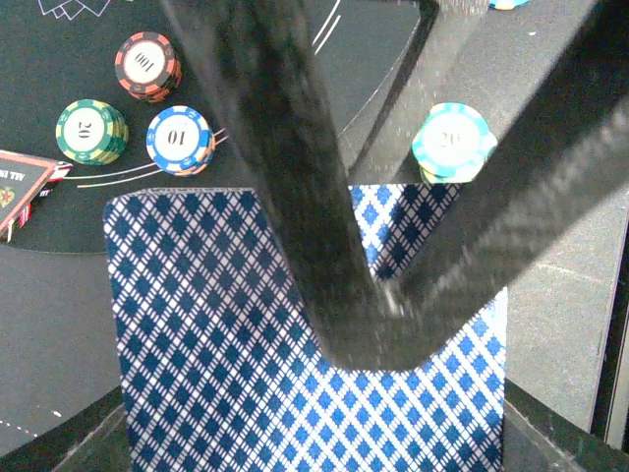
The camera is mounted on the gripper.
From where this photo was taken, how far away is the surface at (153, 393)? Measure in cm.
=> 6.3 cm
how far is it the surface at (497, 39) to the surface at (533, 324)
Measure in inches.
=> 6.5 in
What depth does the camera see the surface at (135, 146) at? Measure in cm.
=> 25.1 cm
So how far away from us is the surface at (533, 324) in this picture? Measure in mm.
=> 214 mm
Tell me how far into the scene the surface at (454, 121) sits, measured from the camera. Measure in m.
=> 0.199 m
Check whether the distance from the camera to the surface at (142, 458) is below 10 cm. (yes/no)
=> yes
